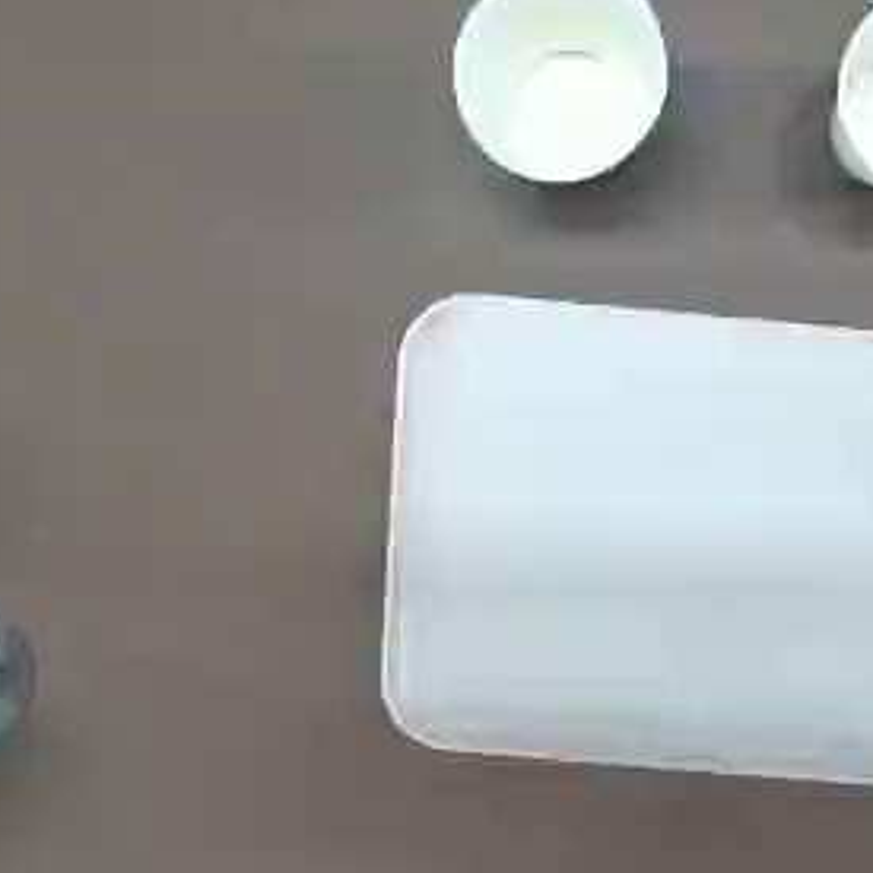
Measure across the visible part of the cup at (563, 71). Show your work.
Real size ≈ 8.0 cm
Opposite edges: (455, 71), (668, 71)
Size in the image = 668 - 455 = 213 px
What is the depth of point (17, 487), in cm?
59.0
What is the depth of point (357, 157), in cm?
56.0
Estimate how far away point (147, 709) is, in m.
0.608
